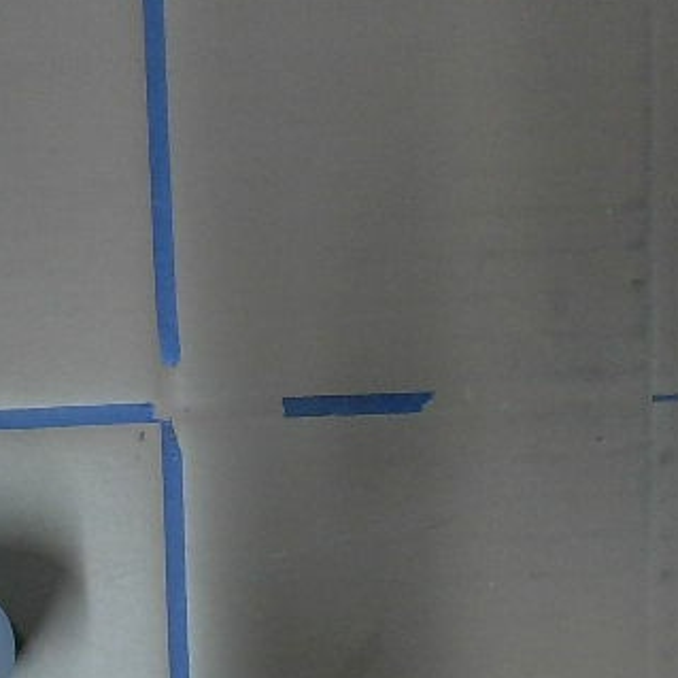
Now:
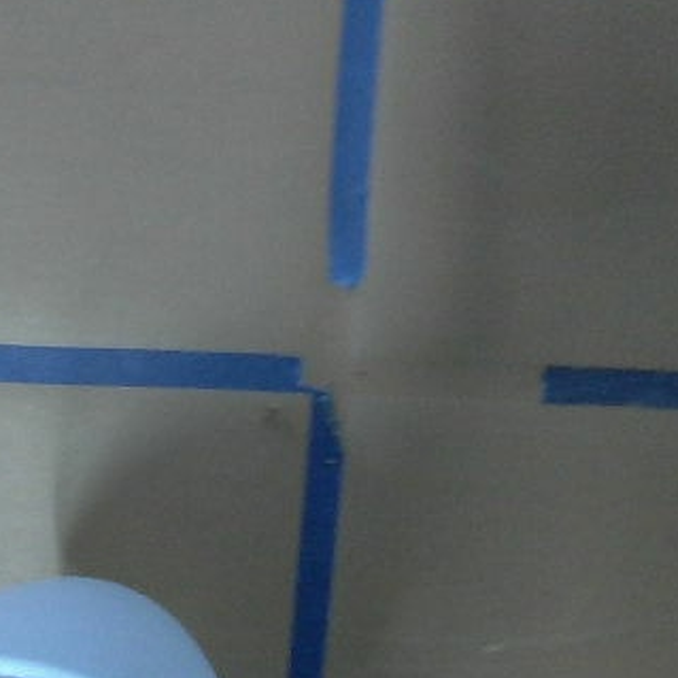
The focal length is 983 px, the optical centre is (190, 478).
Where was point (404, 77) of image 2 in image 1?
[189, 256]
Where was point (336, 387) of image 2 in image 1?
[173, 418]
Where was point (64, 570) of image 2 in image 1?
[38, 529]
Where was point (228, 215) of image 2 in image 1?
[106, 332]
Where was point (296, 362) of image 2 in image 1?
[150, 406]
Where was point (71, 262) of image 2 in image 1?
[26, 363]
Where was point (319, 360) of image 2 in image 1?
[162, 404]
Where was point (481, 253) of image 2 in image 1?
[240, 341]
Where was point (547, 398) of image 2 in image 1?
[285, 414]
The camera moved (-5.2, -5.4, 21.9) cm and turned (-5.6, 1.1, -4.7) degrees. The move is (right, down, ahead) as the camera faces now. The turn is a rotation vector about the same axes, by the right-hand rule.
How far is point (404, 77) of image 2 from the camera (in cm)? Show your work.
In image 1: (189, 256)
Lens distortion: small
Corrected for the turn = (189, 256) rotated by (5.6, -1.1, 4.7) degrees = (193, 152)
Parallax in x = 193 - 404 = -211 px
Pixels from centre = 193 - 190 = 3 px
Depth = (focal length · move right - pixels from centre · move ahead) / parallax = (983 · (-5.2) - 3 · 21.9) / (-211) = (-5111.6 - 65.7) / (-211) = -5177.3 / (-211) = 24.5 cm
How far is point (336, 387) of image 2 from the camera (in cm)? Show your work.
In image 1: (173, 418)
Lens distortion: small
Corrected for the turn = (173, 418) rotated by (5.6, -1.1, 4.7) degrees = (163, 319)
Parallax in x = 163 - 336 = -173 px
Pixels from centre = 163 - 190 = -27 px
Depth = (focal length · move right - pixels from centre · move ahead) / parallax = (983 · (-5.2) - (-27) · 21.9) / (-173) = (-5111.6 - (-591.3)) / (-173) = -4520.3 / (-173) = 26.1 cm
